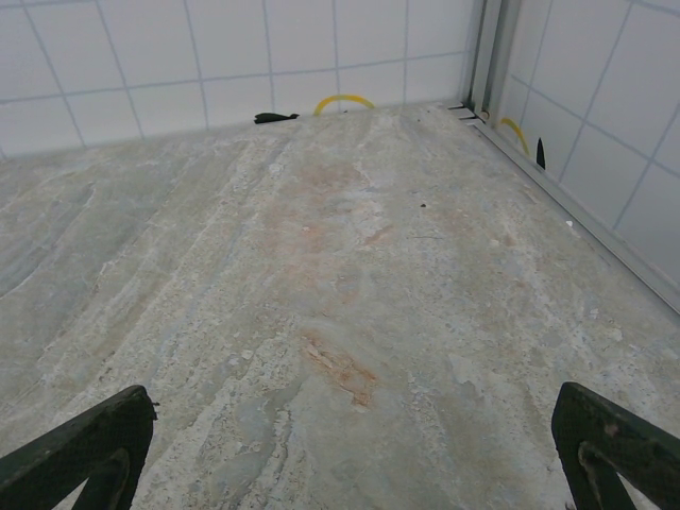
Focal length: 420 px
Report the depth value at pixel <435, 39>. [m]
Pixel <435, 39> sits about 0.453 m away.

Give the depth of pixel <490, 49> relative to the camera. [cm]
It's roughly 44.7 cm from the lens.

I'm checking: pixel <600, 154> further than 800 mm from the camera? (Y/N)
N

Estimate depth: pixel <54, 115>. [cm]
Maybe 41.8 cm.

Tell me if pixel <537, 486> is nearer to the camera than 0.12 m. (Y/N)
N

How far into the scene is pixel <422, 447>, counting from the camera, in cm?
The camera is 17.9 cm from pixel <422, 447>.

